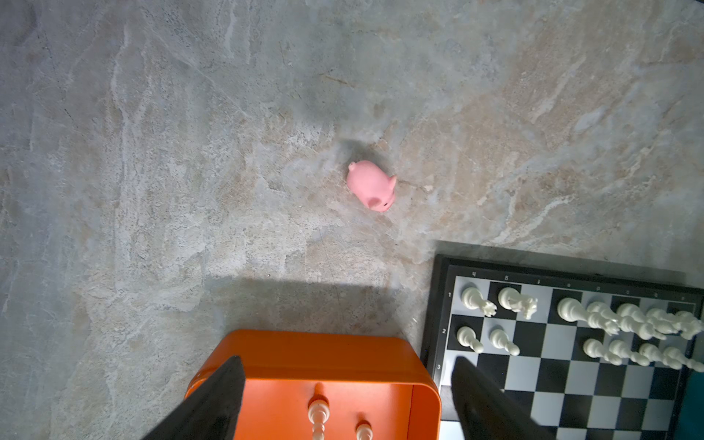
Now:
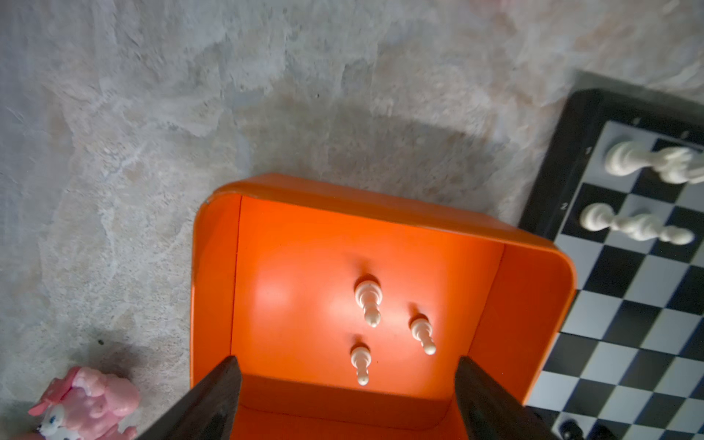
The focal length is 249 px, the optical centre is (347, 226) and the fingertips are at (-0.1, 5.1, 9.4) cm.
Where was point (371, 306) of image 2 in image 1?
[318, 426]
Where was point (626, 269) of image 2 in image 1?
[499, 367]
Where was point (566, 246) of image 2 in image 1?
[453, 357]
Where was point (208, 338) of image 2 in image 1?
out of view
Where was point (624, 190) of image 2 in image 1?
[480, 316]
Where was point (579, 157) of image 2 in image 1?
[444, 299]
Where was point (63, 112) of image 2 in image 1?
[86, 307]
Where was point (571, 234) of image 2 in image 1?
[454, 349]
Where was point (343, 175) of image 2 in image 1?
[291, 323]
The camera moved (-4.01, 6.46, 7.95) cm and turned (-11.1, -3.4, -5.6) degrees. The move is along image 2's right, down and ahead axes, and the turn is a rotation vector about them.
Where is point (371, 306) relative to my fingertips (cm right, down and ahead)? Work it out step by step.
In image 1: (318, 426)
Lens distortion: small
Without the rotation = (318, 426) rotated by (11.1, 3.4, 5.6) degrees = (321, 353)
Disparity in x = 321 - 371 = -50 px
Pixels from centre = 321 - 347 = -26 px
Depth = (focal length × move right - pixels from centre × move ahead) / disparity = (249 × (-4.01) - (-26) × 7.95) / (-50) = (-998.49 - (-206.7)) / (-50) = -791.79 / (-50) = 15.8 cm
Right of the camera ≈ 1.5 cm
Down from the camera ≈ 4.7 cm
Offset = (right, down, depth) - fingertips = (1.5, 4.7, 15.8) - (-0.1, 5.1, 9.4) = (1.6, -0.4, 6.4) cm
If I closed now, would that point be between the fingertips? no
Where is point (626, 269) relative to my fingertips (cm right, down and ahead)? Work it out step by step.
In image 1: (499, 367)
Lens distortion: small
Without the rotation = (499, 367) rotated by (11.1, 3.4, 5.6) degrees = (493, 326)
Disparity in x = 493 - 626 = -133 px
Pixels from centre = 493 - 347 = 146 px
Depth = (focal length × move right - pixels from centre × move ahead) / disparity = (249 × (-4.01) - 146 × 7.95) / (-133) = (-998.49 - 1160.7) / (-133) = -2159.19 / (-133) = 16.2 cm
Right of the camera ≈ 18.3 cm
Down from the camera ≈ 2.6 cm
Offset = (right, down, depth) - fingertips = (18.3, 2.6, 16.2) - (-0.1, 5.1, 9.4) = (18.4, -2.5, 6.8) cm
If I closed now, would that point be between the fingertips? no
